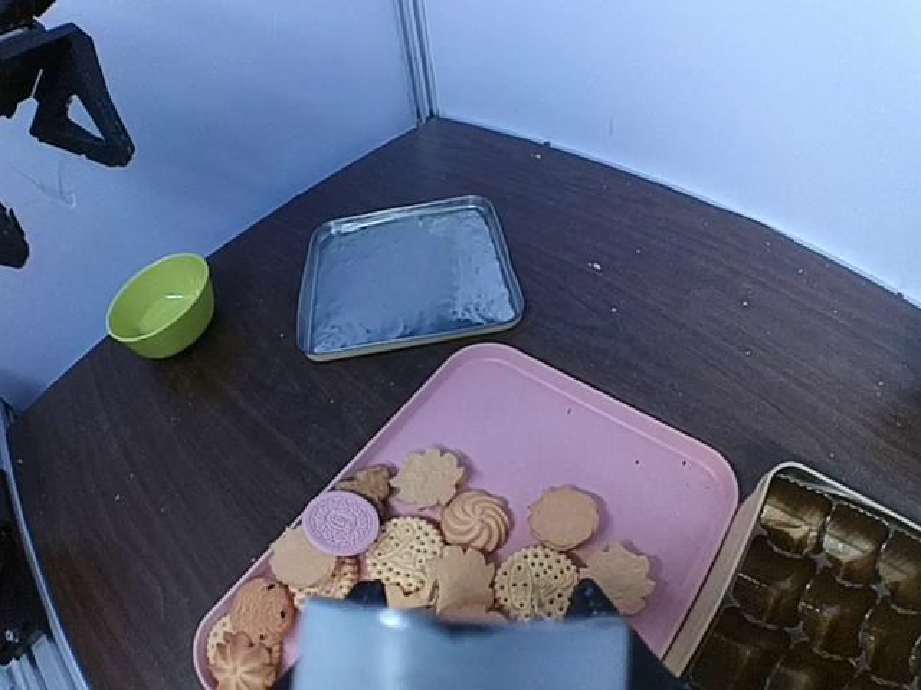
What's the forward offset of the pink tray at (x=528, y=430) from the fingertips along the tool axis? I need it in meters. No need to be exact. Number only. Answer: 0.21
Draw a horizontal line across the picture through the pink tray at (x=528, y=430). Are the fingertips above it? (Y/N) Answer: N
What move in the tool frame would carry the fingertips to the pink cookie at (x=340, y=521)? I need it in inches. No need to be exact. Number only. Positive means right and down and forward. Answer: [-3, 4, 5]
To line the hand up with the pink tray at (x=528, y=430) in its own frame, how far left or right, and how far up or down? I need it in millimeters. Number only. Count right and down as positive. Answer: [38, 94]
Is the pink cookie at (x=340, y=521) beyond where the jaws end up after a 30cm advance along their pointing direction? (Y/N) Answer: N
